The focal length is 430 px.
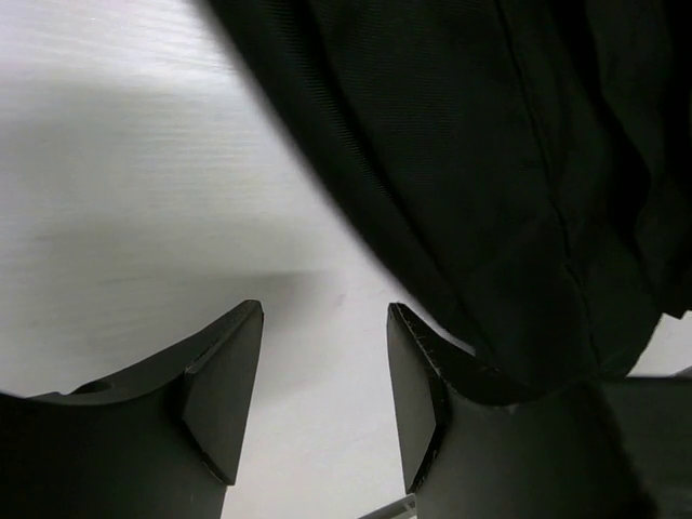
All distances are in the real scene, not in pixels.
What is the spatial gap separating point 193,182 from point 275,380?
0.108 m

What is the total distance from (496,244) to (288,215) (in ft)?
0.381

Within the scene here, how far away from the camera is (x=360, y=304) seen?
0.700ft

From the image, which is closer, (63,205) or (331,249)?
(63,205)

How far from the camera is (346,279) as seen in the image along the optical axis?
0.660 feet

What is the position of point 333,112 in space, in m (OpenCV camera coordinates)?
(-0.001, -0.053, 0.150)

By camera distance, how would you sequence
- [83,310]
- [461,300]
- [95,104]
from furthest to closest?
[461,300] > [83,310] > [95,104]

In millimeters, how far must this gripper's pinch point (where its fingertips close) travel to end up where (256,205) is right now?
48

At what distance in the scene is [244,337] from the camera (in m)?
0.126

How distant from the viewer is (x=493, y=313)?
9.42 inches

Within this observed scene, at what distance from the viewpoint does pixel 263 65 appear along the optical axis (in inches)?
5.39

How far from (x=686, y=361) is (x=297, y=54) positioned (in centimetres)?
68.0

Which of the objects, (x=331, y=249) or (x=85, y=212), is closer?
(x=85, y=212)

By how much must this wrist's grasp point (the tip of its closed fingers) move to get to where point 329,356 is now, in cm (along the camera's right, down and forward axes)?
(0.1, 3.1, 7.1)

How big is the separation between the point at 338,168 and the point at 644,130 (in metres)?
0.199

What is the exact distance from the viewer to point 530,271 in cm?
24.3

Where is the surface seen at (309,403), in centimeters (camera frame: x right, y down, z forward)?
(-1.5, 7.6, 23.1)

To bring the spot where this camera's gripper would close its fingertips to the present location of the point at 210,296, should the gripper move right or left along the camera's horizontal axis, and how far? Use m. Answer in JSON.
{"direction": "left", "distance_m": 0.046}

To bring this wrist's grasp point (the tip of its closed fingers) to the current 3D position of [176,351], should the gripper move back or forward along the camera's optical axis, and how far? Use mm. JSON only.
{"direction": "back", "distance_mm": 52}

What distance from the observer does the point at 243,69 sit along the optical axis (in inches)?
5.39

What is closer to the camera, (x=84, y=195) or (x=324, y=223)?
(x=84, y=195)

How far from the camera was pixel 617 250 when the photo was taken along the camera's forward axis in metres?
0.284

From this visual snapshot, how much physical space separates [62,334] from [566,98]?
244mm

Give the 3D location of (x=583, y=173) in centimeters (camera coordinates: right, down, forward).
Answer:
(14.0, -5.1, 24.0)

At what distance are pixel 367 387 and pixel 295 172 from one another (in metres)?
0.142

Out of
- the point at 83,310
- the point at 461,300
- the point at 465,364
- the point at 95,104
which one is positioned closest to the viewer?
the point at 465,364

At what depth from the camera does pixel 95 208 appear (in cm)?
13.5
